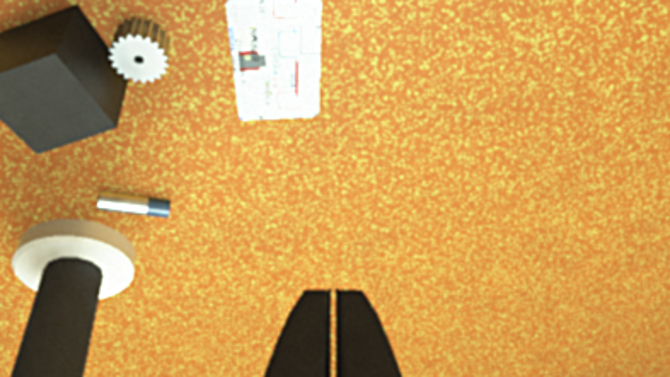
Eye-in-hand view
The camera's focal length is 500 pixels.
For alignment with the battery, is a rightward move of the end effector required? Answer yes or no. No
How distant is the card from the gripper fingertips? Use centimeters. Around 22.5 centimeters
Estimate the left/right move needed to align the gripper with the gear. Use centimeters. 10.6 centimeters to the left
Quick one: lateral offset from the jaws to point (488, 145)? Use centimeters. 12.1 centimeters to the right
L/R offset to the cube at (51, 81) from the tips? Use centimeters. 14.0 centimeters to the left
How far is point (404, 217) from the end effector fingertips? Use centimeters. Around 33.8 centimeters
